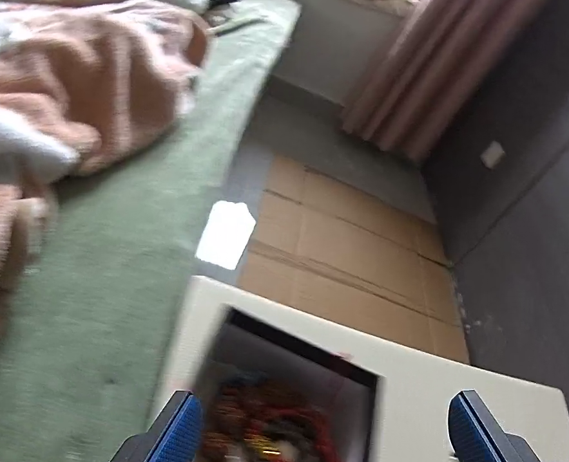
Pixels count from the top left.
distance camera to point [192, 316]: 26.9 centimetres
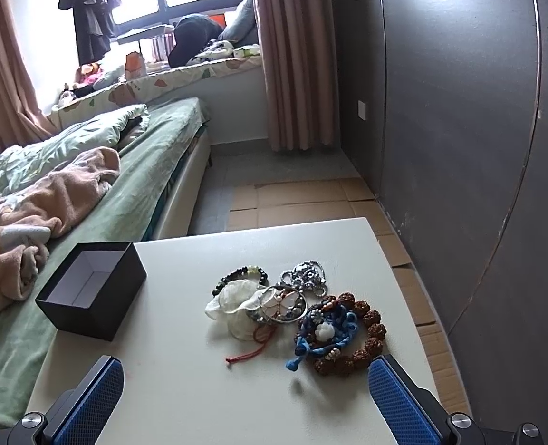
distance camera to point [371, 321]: 26.7 centimetres
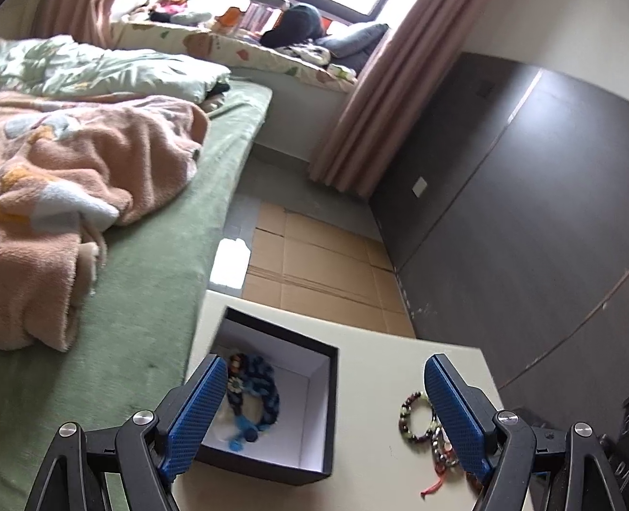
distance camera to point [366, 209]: 178.8 centimetres
